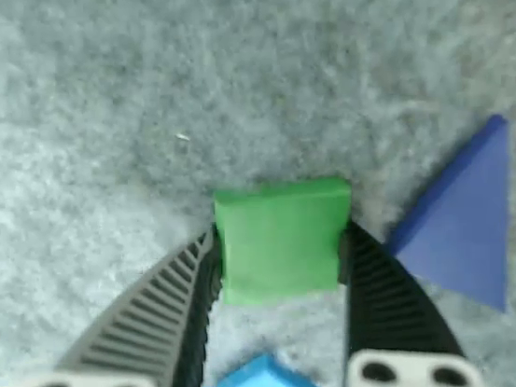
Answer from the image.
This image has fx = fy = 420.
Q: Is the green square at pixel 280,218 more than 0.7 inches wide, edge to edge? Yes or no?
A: Yes.
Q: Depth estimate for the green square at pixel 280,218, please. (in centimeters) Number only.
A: 11.7
